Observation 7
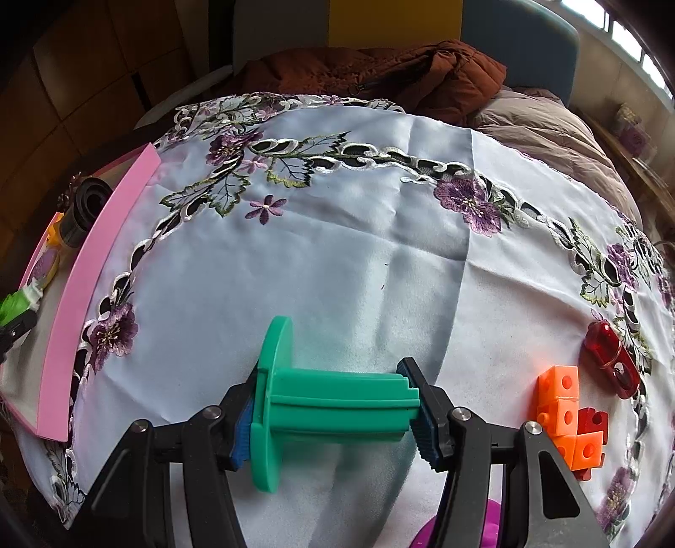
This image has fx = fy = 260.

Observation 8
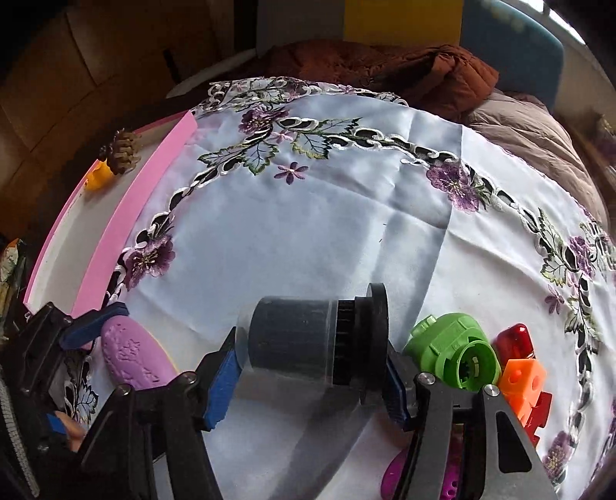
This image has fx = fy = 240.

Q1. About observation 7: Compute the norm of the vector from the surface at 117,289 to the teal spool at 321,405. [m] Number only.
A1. 0.173

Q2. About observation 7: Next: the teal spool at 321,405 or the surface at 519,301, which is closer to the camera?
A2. teal spool at 321,405

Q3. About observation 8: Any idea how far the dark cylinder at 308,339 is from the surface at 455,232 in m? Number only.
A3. 0.136

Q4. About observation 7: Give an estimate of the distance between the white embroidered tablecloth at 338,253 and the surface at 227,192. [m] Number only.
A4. 0.102

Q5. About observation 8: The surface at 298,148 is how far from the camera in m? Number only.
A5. 0.198

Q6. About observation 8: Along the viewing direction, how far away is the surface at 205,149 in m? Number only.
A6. 0.220

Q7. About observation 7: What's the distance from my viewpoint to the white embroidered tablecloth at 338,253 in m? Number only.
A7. 0.144

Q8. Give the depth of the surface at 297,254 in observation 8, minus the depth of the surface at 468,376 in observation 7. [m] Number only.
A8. 0.039

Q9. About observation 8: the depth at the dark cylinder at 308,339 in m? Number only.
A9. 0.093

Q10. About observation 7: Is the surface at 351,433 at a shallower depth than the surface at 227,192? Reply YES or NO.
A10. YES

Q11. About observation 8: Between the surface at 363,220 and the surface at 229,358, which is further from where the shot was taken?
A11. surface at 363,220

